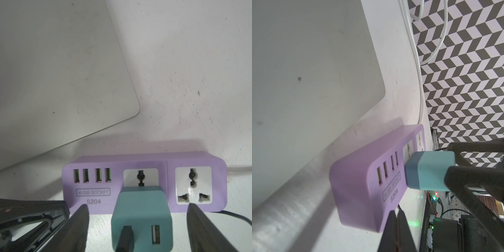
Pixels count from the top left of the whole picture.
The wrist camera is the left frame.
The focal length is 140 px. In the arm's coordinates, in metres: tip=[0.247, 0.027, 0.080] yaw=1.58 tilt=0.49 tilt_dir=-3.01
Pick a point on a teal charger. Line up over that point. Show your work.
Teal charger: at (141, 212)
Where the gripper would land: (126, 209)
Gap right in the picture ≈ 0.010 m
Gap up in the picture ≈ -0.001 m
Picture right, in the arm's axes = (cos(yaw), sin(yaw)) = (cos(1.58), sin(1.58)) = (-0.009, 1.000)
Picture up, in the arm's axes = (-sin(yaw), cos(yaw)) = (-1.000, -0.009)
Move = gap right × picture right + gap up × picture up = 0.010 × (-0.009, 1.000) + (-0.001) × (-1.000, -0.009) = (0.001, 0.010) m
New position = tip + move = (0.247, 0.027) + (0.001, 0.010) = (0.248, 0.037) m
Distance to move = √(0.001² + 0.010²) = 0.010 m
Already lined up (within 0.02 m)? 0.010 < 0.02, so yes
